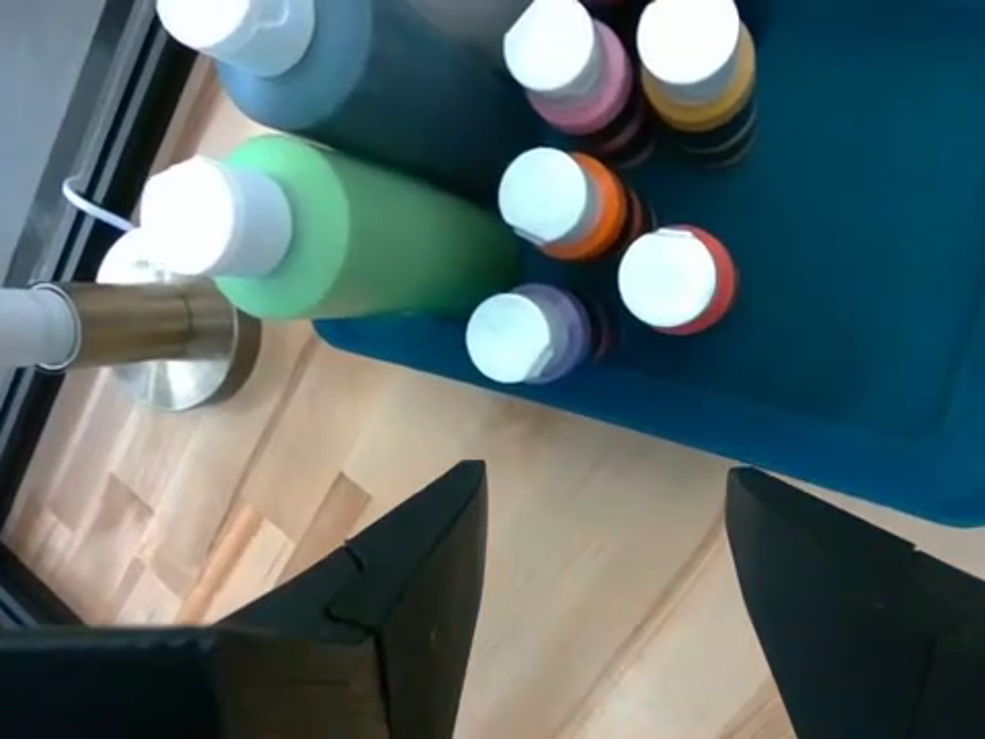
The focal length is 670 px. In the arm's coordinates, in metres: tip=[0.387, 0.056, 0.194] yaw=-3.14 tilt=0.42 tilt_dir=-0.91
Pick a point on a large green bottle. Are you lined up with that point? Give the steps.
Large green bottle: at (325, 237)
Going straight down, the gripper lands at: (673, 425)
Gap right in the image: about -0.082 m
Gap up in the image: about 0.054 m
Image right, in the arm's axes = (cos(yaw), sin(yaw)) = (cos(-3.14), sin(-3.14)) = (-1.000, -0.002)
Image up, in the arm's axes = (-sin(yaw), cos(yaw)) = (0.002, -1.000)
Move = gap right * image right + gap up * image up = -0.082 * (-1.000, -0.002) + 0.054 * (0.002, -1.000) = (0.082, -0.054) m
New position = tip + move = (0.387, 0.056) + (0.082, -0.054) = (0.469, 0.002) m
Distance to move = sqrt(0.082^2 + (-0.054)^2) = 0.098 m
Lined up (within 0.02 m)? 0.098 >= 0.02, so no
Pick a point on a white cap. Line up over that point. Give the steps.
White cap: at (251, 31)
Going straight down, the gripper lands at: (673, 425)
Gap right in the image: about -0.084 m
Gap up in the image: about 0.096 m
Image right, in the arm's axes = (cos(yaw), sin(yaw)) = (cos(-3.14), sin(-3.14)) = (-1.000, -0.002)
Image up, in the arm's axes = (-sin(yaw), cos(yaw)) = (0.002, -1.000)
Move = gap right * image right + gap up * image up = -0.084 * (-1.000, -0.002) + 0.096 * (0.002, -1.000) = (0.084, -0.096) m
New position = tip + move = (0.387, 0.056) + (0.084, -0.096) = (0.471, -0.040) m
Distance to move = sqrt(0.084^2 + (-0.096)^2) = 0.128 m
Lined up before moving (within 0.02 m)? 0.128 >= 0.02, so no
